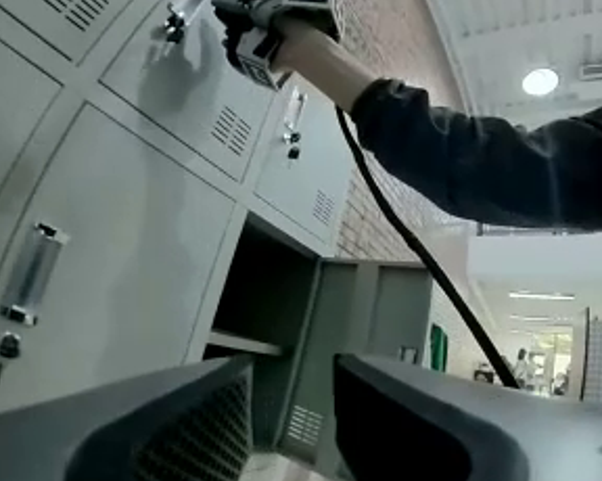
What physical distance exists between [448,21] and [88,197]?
6044 mm

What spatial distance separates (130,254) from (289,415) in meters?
0.460

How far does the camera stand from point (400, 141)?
1.218ft

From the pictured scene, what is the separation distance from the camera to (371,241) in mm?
1946

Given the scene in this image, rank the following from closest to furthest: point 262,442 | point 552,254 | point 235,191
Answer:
point 235,191 → point 262,442 → point 552,254

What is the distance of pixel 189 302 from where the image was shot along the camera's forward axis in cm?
43.7

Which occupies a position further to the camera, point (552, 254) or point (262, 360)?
point (552, 254)

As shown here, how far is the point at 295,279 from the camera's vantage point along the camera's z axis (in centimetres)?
72.6

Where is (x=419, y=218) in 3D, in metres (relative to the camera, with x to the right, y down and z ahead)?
(1.076, -0.190, 2.765)

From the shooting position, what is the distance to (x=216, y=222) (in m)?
0.474

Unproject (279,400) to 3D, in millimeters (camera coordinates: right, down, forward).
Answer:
(-46, 337, 632)

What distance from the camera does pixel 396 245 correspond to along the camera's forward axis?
2.279m

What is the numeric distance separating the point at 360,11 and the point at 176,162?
2.269m

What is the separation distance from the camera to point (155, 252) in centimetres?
39.6

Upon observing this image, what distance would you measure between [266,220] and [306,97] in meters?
0.307

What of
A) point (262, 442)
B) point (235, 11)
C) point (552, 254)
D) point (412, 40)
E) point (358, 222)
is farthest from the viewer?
point (552, 254)

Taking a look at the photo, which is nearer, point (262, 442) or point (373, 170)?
point (262, 442)

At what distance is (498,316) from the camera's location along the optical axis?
220.10 inches

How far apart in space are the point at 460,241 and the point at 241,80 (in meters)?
4.745

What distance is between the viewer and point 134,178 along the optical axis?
0.368 meters

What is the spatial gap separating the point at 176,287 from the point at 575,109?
8.183m

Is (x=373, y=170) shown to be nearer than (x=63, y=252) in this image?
No

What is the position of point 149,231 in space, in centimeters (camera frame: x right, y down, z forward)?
(-19.7, -1.0, 38.8)
